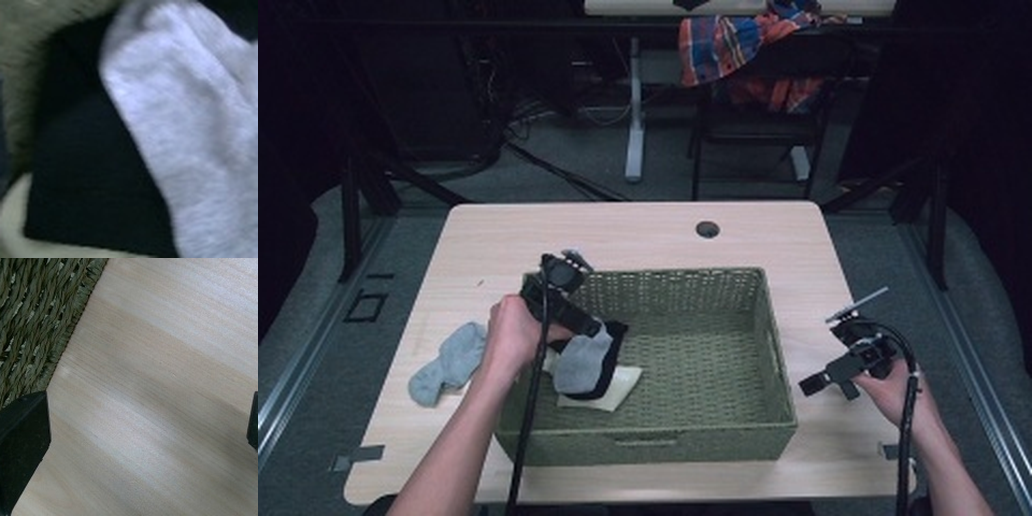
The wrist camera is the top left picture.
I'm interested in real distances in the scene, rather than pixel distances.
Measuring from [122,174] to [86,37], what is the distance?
2.09 inches

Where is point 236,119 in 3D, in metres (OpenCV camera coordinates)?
(0.034, -0.003, 0.149)

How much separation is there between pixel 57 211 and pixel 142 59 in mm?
61

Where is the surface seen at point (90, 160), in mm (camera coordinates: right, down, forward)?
(-13, 11, 174)

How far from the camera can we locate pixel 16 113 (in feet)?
0.67

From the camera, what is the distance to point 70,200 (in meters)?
0.17

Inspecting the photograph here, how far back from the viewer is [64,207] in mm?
174

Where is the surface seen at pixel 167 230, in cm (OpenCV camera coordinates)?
(1.3, 3.3, 16.2)

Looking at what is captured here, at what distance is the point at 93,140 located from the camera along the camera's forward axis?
6.89 inches

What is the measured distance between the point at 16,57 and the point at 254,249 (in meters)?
0.12

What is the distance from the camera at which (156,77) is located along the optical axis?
163 mm

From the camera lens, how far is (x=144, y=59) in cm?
16.3

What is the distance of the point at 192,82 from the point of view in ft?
0.51

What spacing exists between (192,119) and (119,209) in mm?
39

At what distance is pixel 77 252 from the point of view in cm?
18.4

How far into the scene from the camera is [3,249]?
0.19 meters

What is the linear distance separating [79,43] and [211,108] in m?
0.06
